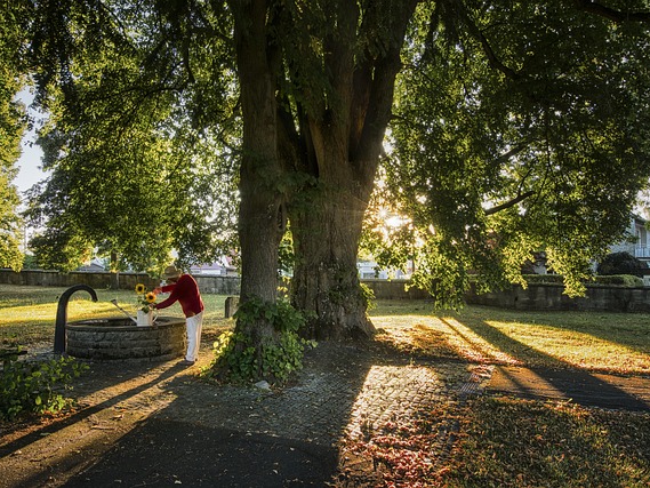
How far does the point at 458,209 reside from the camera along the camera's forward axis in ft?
36.6

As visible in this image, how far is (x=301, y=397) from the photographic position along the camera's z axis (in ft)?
21.1

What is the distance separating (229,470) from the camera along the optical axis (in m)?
4.13

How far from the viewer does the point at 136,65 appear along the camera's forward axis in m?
12.9

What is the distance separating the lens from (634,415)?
5.78 metres

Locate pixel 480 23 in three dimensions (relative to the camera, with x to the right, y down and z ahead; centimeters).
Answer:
(397, -564, 1259)

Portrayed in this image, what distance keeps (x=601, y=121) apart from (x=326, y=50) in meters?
5.89

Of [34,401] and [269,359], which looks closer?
[34,401]

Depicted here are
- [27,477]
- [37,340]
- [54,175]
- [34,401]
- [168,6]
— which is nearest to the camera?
[27,477]

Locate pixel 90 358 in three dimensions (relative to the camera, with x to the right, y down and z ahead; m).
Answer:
(-4.06, 1.98, 8.33)

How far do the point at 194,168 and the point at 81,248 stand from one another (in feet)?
12.4

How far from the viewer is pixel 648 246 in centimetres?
5250

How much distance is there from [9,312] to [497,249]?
16561 millimetres

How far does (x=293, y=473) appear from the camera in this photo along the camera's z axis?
4.12 m

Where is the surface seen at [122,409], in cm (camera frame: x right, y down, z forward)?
(-240, 197, 572)

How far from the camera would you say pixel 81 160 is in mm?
11458

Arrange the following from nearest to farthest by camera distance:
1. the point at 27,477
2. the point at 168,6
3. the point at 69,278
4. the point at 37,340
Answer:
1. the point at 27,477
2. the point at 168,6
3. the point at 37,340
4. the point at 69,278

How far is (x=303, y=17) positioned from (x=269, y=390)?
16.4ft

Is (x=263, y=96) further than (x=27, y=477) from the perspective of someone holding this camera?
Yes

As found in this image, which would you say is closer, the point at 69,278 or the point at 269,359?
the point at 269,359

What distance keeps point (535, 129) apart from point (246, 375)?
27.7 ft

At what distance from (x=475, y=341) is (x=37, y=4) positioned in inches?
455

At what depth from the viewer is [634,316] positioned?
57.4 ft
